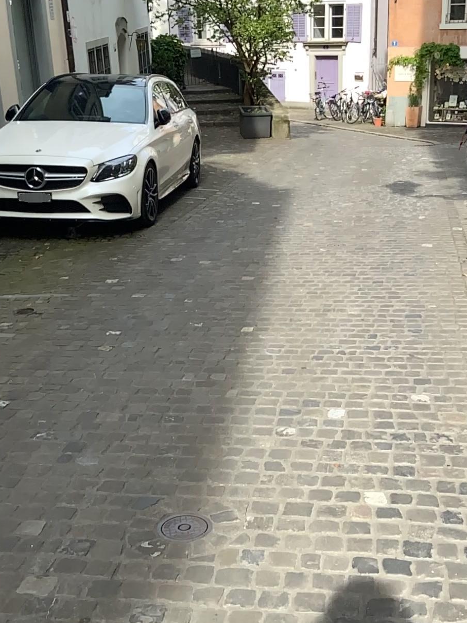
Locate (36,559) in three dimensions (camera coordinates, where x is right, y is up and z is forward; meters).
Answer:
(-0.62, -0.79, 2.65)

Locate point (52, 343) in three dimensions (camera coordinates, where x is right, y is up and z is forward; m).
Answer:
(-1.01, -0.18, 4.65)

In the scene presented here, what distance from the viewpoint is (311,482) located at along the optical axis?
3.07 meters

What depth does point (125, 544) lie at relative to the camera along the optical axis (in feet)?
8.94

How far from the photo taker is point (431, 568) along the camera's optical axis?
253cm

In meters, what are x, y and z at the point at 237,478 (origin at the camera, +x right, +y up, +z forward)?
(0.02, -0.63, 3.12)

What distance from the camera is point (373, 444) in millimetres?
3342

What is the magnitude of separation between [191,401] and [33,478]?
89 cm

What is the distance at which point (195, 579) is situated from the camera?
253 centimetres

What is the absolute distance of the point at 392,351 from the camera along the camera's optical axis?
14.2 feet

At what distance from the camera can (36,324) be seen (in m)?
4.97

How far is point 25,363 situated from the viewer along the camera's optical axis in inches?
173

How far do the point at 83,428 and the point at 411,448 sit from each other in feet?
4.58

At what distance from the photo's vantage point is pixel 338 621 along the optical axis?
2.31 meters
